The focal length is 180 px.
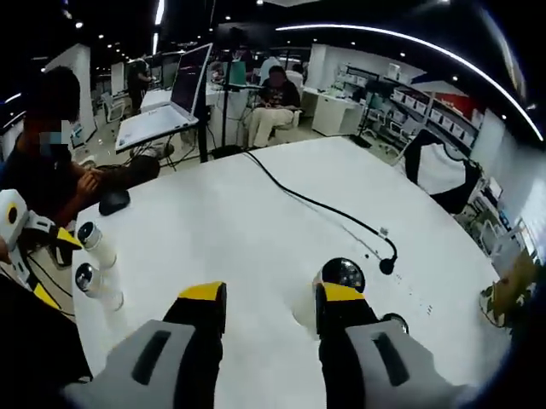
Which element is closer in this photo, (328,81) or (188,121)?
(188,121)

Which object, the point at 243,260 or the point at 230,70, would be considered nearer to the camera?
the point at 243,260

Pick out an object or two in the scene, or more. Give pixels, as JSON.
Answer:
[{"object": "black cable", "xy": [324, 207]}]

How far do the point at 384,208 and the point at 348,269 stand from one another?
0.400m

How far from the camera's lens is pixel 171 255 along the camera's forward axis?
0.279 metres

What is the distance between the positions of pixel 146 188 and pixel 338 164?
0.635m

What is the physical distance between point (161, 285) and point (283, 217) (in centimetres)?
27.9

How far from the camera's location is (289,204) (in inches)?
16.59

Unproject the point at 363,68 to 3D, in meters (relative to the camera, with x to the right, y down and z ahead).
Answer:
(2.547, -3.706, 3.375)

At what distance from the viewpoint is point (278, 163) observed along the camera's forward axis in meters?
0.563

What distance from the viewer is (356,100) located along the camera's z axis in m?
4.099

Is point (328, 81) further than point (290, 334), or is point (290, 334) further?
point (328, 81)

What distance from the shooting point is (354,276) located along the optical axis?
164mm

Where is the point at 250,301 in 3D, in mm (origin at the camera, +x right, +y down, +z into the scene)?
(-32, 151, 245)

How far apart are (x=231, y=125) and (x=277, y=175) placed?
159.0 cm

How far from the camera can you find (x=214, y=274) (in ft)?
0.882

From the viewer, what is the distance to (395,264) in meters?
0.317

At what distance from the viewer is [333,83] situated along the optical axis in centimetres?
433.9
